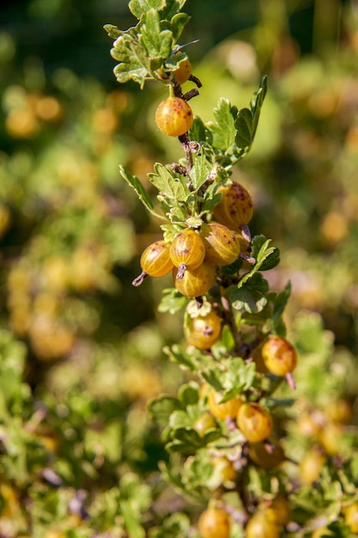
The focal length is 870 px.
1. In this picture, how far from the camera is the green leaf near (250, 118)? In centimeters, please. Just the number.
37.1
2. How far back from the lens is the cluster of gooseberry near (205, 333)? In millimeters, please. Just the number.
393
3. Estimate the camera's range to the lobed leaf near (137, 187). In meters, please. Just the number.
0.375
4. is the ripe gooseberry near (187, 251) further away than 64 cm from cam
no
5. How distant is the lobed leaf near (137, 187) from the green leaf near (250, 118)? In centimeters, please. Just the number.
5.7
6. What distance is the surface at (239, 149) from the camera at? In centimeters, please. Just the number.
38.2
